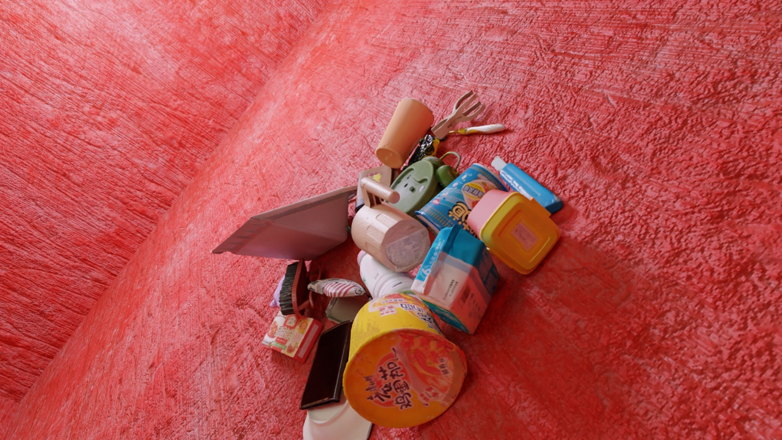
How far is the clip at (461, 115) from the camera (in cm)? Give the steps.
Edge pixels: (434, 136), (480, 102)
Real size across the line of sight ≈ 10.0 cm
Size in the image = √((480 − 434)² + (136 − 102)²) = 57 px
Focal length ≈ 560 px
Depth = focal length × real size / size in the image = 560 × 10.0 / 57 = 98.2 cm
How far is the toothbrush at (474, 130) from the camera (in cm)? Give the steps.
Edge pixels: (448, 134), (506, 127)
Real size across the line of sight ≈ 10.1 cm
Size in the image = √((506 − 448)² + (134 − 127)²) = 58 px
Depth = focal length × real size / size in the image = 560 × 10.1 / 58 = 97.5 cm
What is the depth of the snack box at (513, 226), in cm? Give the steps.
Edge pixels: (480, 199), (547, 254)
Real size across the line of sight ≈ 10.6 cm
Size in the image = √((547 − 480)² + (254 − 199)²) = 87 px
Depth = focal length × real size / size in the image = 560 × 10.6 / 87 = 68.2 cm
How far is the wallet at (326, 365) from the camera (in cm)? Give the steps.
Edge pixels: (351, 320), (301, 409)
Real size across the line of sight ≈ 14.8 cm
Size in the image = √((351 − 301)² + (409 − 320)²) = 102 px
Depth = focal length × real size / size in the image = 560 × 14.8 / 102 = 81.3 cm
